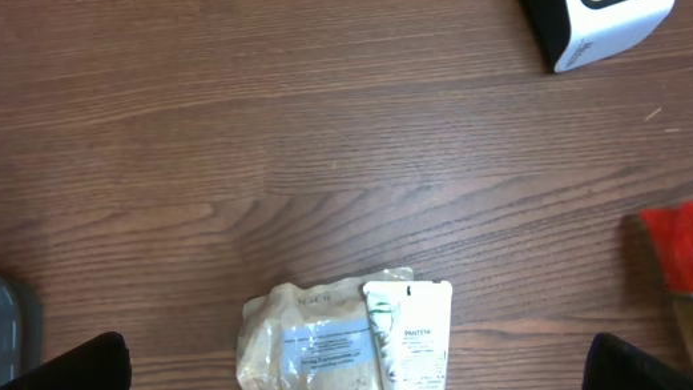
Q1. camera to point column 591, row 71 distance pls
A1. ~15.1 in.

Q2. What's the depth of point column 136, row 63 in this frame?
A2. ~15.2 in.

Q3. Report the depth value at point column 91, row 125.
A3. ~14.9 in.

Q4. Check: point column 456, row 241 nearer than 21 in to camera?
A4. Yes.

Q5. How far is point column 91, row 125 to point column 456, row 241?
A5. ~13.0 in.

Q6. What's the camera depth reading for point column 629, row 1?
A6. ~12.8 in.

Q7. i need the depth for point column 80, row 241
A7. ~14.3 in.

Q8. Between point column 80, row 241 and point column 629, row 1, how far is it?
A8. ~18.8 in.

